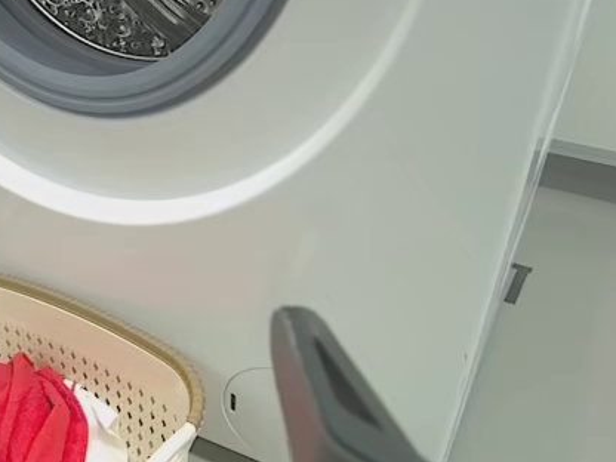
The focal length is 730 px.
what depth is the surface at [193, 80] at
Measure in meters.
about 0.458 m
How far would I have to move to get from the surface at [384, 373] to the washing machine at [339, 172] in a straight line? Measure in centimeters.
about 14.2 cm
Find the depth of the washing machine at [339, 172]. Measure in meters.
about 0.439 m
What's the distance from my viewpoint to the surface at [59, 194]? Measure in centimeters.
about 51.2 cm
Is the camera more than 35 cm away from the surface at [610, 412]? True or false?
true
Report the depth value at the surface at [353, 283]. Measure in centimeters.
about 47.1 cm
